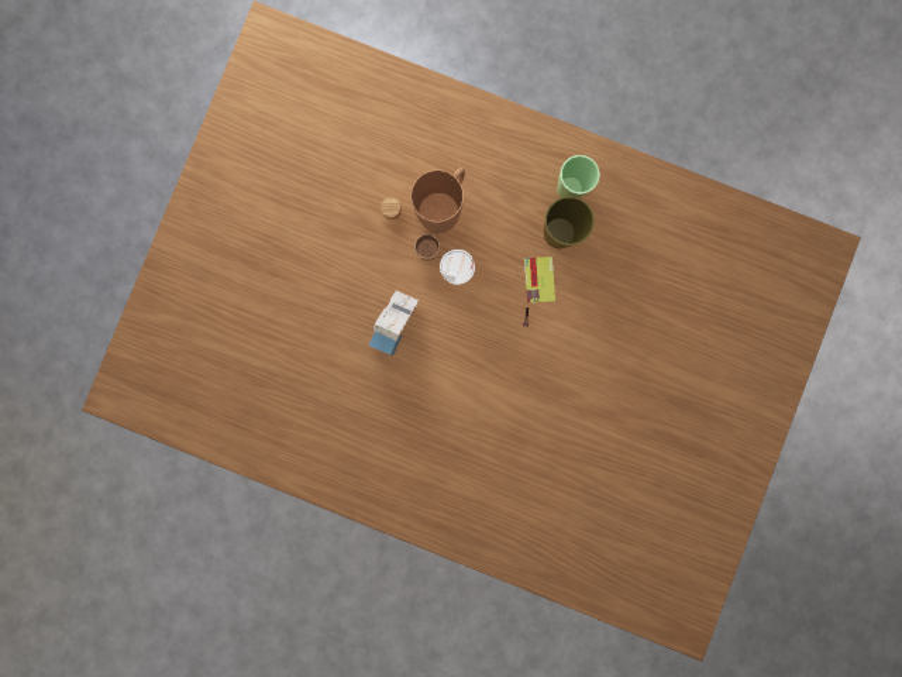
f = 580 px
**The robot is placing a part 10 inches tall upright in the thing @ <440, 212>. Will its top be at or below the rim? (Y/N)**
N.

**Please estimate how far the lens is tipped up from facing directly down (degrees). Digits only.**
2

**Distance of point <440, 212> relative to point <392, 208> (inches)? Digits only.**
4

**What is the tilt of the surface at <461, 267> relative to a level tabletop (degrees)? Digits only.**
0

